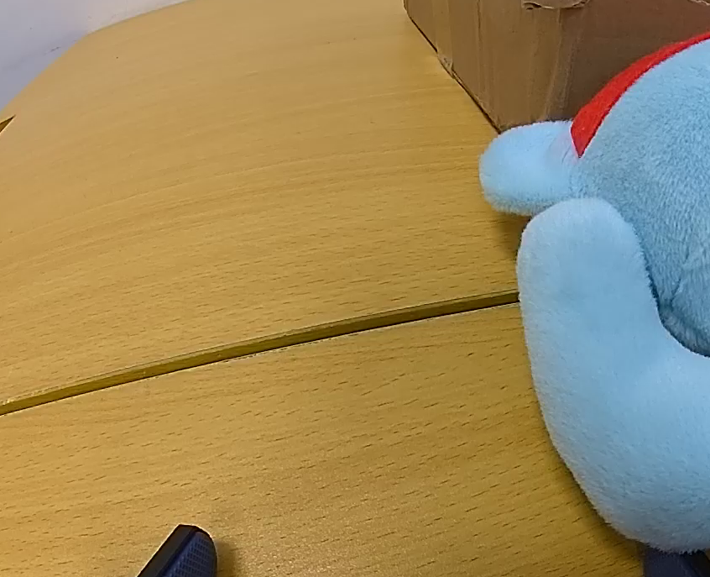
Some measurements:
camera depth of point (28, 534): 11 cm.
dist point (138, 105) to the wooden table at (186, 239): 18 cm.
farther from viewpoint point (394, 311) vs the wooden table at (186, 239): The wooden table at (186, 239).
depth order point (461, 359) vs point (134, 222) - farther: Point (134, 222).
nearer to lens (point (550, 516) / point (290, 175)): Point (550, 516).
depth to point (138, 105): 31 cm.
